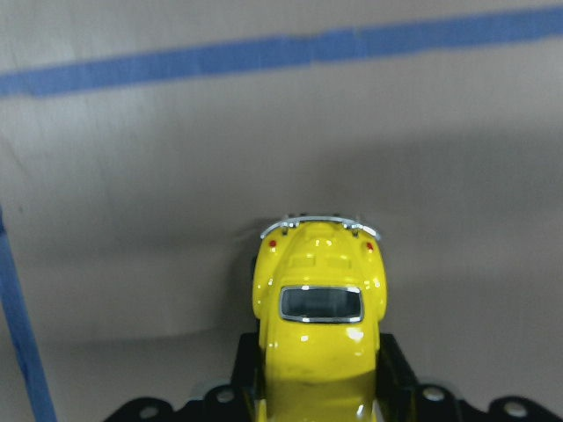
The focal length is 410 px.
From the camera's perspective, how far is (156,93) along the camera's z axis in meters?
0.147

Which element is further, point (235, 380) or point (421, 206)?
point (421, 206)

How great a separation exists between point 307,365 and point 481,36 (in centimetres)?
12.5

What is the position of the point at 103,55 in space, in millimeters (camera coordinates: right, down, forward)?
(-65, -55, 145)

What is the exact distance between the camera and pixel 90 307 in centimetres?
16.8

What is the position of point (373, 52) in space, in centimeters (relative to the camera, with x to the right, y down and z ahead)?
(3.0, -5.5, 14.1)

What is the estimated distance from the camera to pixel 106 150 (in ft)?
0.500

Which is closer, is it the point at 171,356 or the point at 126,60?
the point at 126,60

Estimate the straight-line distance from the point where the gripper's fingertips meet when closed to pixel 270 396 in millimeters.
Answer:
39

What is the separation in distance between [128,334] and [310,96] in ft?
0.399

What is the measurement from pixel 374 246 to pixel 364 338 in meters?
0.034

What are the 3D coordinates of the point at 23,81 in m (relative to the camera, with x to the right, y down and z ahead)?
(-0.096, -0.047, 0.148)

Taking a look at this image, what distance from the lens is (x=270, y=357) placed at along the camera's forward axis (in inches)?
4.96

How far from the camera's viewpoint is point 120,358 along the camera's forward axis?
0.173m

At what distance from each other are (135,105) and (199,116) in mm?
24

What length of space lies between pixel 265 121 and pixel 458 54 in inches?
2.80

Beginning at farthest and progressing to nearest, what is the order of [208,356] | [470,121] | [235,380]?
[208,356]
[470,121]
[235,380]

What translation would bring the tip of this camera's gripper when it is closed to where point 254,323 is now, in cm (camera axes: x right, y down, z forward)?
(-2.5, -1.1, 0.8)

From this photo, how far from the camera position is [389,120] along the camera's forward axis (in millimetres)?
145

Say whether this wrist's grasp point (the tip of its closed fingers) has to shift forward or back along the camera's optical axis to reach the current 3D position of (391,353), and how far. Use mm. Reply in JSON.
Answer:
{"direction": "back", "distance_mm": 25}

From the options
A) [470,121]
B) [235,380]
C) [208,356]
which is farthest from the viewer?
[208,356]

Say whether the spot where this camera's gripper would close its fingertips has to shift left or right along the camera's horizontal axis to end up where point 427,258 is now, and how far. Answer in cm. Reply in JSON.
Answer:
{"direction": "right", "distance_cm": 4.3}

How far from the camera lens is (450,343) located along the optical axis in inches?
6.46

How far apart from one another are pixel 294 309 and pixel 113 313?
0.277ft

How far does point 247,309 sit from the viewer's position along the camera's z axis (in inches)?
6.57

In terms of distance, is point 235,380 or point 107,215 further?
point 107,215

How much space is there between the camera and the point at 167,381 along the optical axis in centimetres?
17.4
